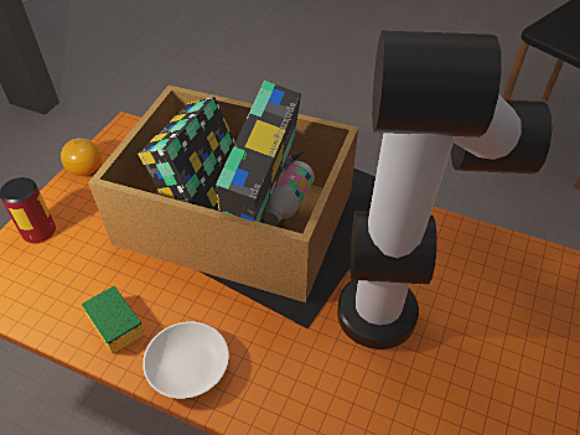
<question>Please tell me the depth of the sponge at (113, 319) as seen from the camera. No need to be exact.</question>
<answer>0.96 m</answer>
<question>Let me know whether the bottle at (289, 192) is farther from the camera than 2 m. Write 1 for yes and 0 for no.</question>
<answer>0</answer>
<question>From where the camera is, is the box at (190, 154) the more distant one compared to the surface at (165, 105)? Write 1 for yes and 0 for no.</question>
<answer>0</answer>
<question>Judge whether the surface at (213, 207) lies more than 3 m away from the camera. Write 1 for yes and 0 for no.</question>
<answer>0</answer>
<question>Need depth of the surface at (71, 167) from the camera. No need to be exact.</question>
<answer>1.20 m</answer>
<question>What's the as-the-crow-flies distance from the surface at (519, 139) to the bottle at (289, 192)? No need to be exact.</question>
<answer>0.39 m</answer>
